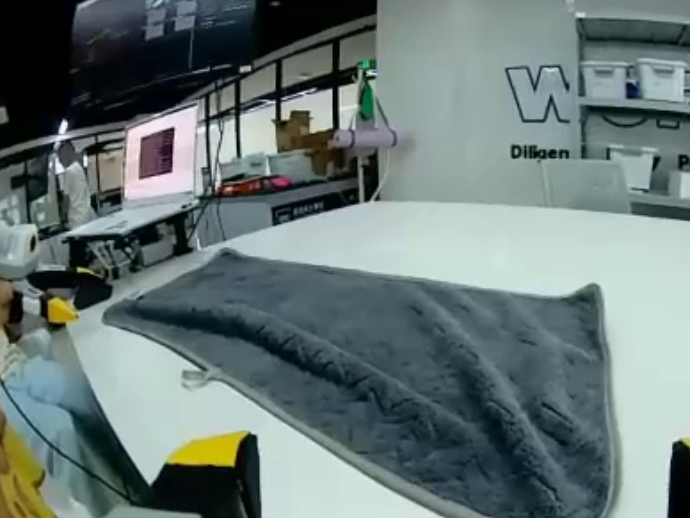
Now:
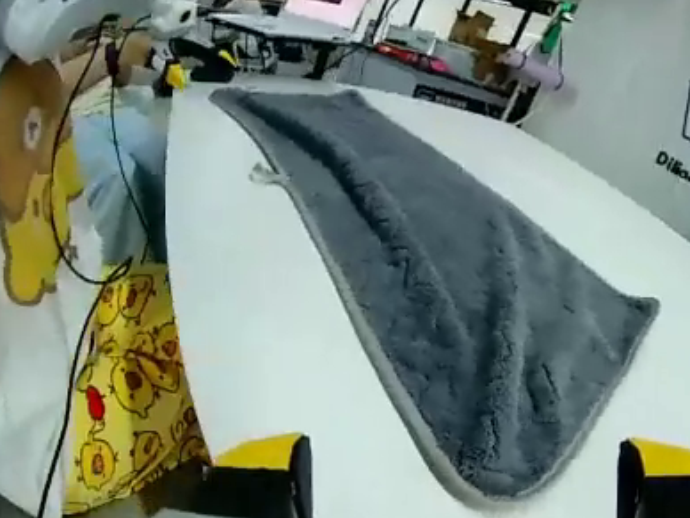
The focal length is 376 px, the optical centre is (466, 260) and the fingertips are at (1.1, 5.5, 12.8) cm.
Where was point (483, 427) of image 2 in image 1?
[537, 489]
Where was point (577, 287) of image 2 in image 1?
[521, 317]
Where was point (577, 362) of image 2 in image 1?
[567, 382]
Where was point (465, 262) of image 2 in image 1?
[417, 357]
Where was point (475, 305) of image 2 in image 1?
[451, 390]
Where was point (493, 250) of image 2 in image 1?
[434, 331]
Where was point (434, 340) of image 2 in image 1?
[443, 445]
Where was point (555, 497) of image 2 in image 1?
[630, 499]
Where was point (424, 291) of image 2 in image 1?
[404, 408]
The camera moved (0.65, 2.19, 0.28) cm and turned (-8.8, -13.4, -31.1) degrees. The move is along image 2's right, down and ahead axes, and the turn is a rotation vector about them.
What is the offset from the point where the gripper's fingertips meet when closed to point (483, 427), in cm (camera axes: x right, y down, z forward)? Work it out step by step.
Same point in image 1: (537, 489)
Lens distortion: too large to triangulate
Depth by eye ≈ 18.4 cm
Right of the camera ≈ 0.9 cm
Down from the camera ≈ 8.8 cm
Offset = (right, down, depth) - fingertips = (0.9, 8.8, 18.4) - (1.1, 5.5, 12.8) = (-0.2, 3.3, 5.6) cm
Between the fingers? no
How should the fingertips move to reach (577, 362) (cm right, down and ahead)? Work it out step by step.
Same point in image 1: (567, 382)
Lens distortion: too large to triangulate
Depth by eye ≈ 26.8 cm
Right of the camera ≈ 8.3 cm
Down from the camera ≈ 7.7 cm
Offset = (right, down, depth) - fingertips = (8.3, 7.7, 26.8) - (1.1, 5.5, 12.8) = (7.2, 2.2, 14.0) cm
Between the fingers? no
